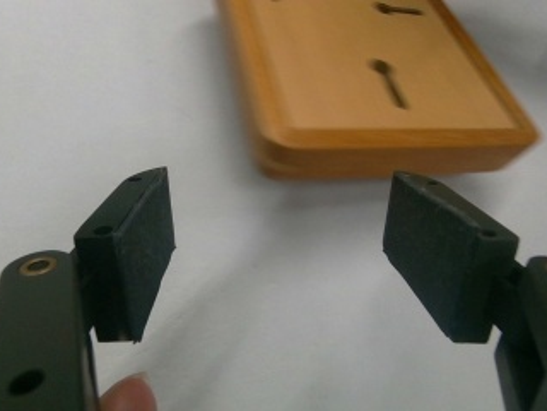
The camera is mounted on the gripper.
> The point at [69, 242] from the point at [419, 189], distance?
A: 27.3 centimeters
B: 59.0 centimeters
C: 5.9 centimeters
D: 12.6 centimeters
D
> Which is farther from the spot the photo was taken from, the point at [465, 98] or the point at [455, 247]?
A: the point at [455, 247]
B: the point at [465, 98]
B
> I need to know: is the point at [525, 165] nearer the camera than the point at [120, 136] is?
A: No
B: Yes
A
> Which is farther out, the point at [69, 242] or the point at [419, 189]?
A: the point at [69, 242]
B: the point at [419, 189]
A
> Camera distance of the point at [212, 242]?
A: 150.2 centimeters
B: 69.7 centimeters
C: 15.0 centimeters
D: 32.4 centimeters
C
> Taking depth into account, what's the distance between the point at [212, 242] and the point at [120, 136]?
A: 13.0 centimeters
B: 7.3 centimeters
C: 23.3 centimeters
B
